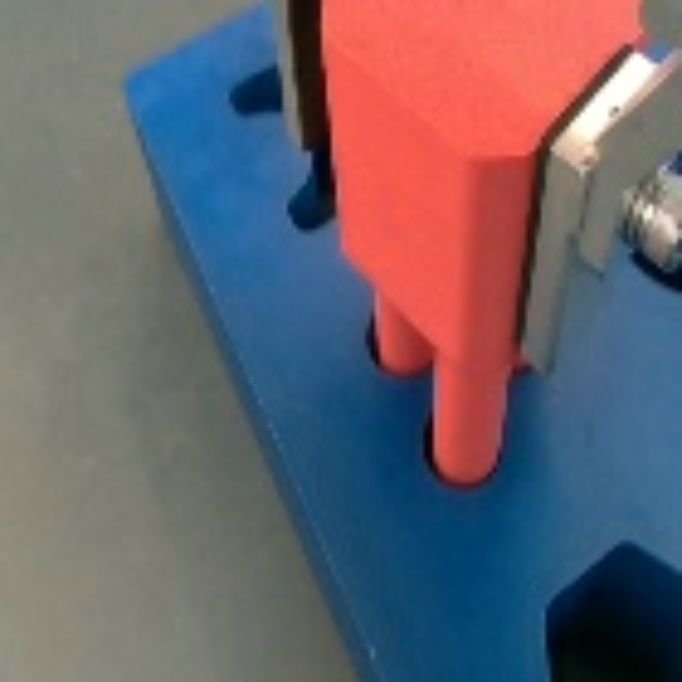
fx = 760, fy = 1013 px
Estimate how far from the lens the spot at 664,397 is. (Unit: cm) The depth is 17.6 cm.
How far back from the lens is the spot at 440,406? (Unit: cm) That's 15.7 cm.
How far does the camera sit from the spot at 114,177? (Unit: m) About 0.286 m from the camera.
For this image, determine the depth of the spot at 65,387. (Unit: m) Approximately 0.249 m.
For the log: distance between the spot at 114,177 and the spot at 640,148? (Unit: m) That's roughly 0.225 m.
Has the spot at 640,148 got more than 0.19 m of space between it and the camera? Nope
